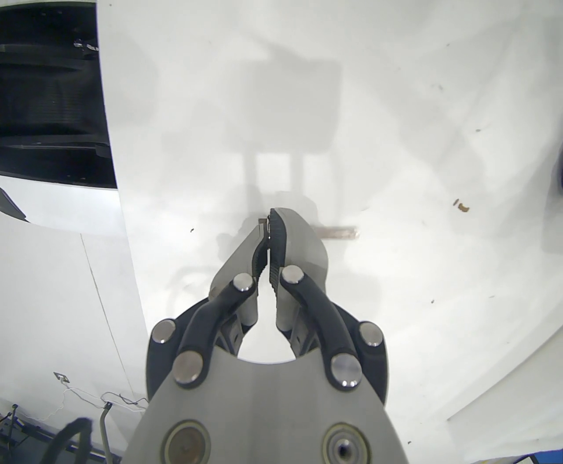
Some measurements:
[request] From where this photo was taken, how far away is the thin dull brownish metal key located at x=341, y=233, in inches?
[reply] The thin dull brownish metal key located at x=341, y=233 sits about 5.4 in away.
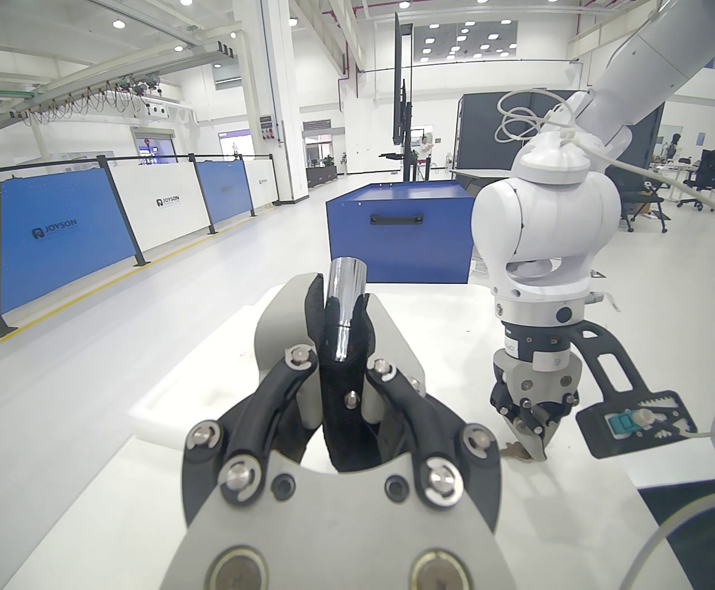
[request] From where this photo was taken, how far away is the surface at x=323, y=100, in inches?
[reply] The surface at x=323, y=100 sits about 263.9 in away.
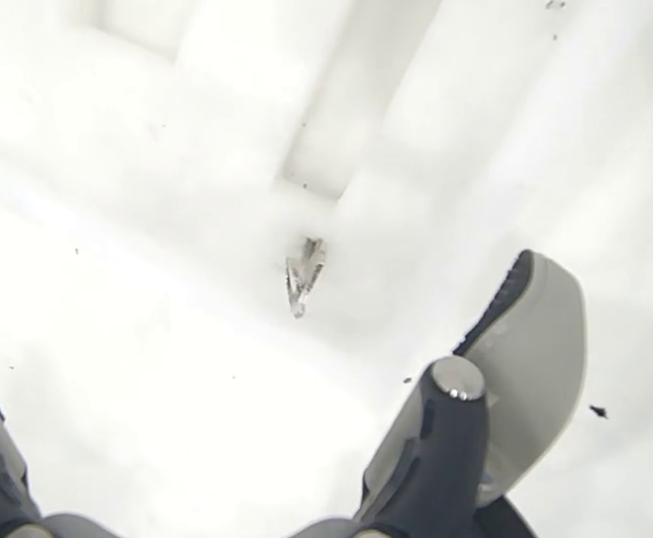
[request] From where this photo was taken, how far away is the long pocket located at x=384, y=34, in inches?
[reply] The long pocket located at x=384, y=34 sits about 5.6 in away.
